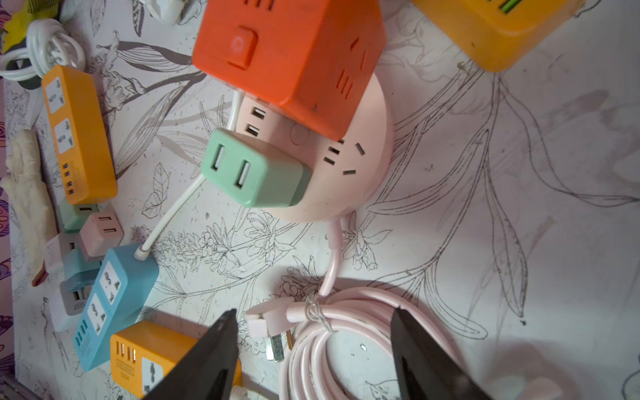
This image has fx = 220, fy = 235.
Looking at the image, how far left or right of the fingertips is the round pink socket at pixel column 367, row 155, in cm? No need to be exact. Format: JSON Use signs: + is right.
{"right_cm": 3}
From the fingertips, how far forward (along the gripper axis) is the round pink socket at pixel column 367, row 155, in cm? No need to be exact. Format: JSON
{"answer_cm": 6}
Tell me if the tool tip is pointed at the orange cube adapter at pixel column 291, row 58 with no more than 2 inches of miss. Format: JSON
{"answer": false}
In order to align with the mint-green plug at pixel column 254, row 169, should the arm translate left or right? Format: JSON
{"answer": "left"}
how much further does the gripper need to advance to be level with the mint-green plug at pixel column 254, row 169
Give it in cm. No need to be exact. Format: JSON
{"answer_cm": 3}
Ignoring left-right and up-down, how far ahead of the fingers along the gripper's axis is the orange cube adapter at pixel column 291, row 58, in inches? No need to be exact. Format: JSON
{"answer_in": 1}
